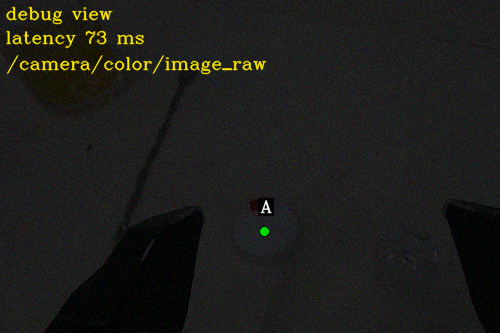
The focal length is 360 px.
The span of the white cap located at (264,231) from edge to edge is 3.9cm.
